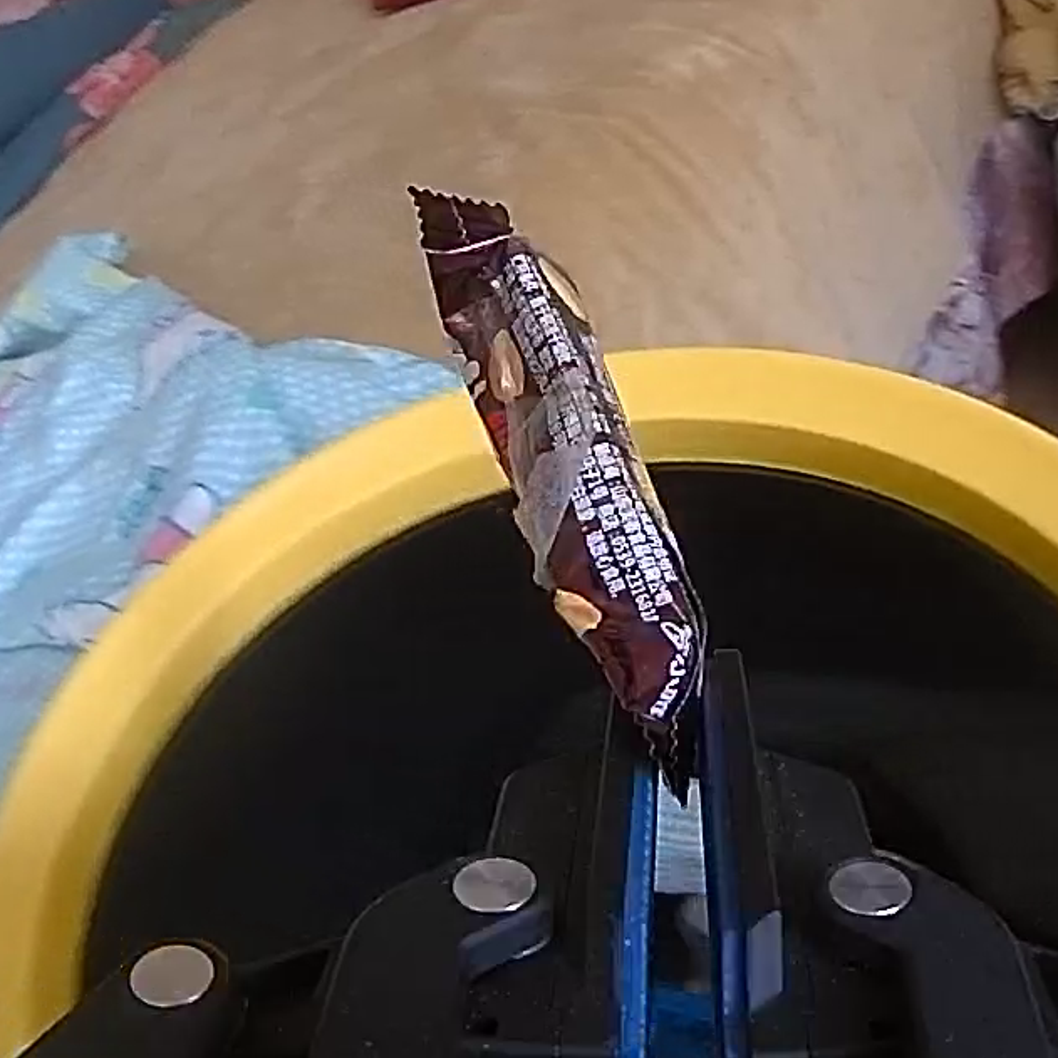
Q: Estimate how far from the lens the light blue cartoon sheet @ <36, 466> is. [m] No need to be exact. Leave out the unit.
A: 0.39
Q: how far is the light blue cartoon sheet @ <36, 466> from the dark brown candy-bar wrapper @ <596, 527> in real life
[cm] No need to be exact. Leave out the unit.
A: 39
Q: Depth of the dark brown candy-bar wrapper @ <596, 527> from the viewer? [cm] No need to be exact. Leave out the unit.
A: 11
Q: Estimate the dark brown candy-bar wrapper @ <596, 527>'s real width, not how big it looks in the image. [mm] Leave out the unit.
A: 15
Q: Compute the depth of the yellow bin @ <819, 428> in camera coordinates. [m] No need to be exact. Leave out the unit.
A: 0.23
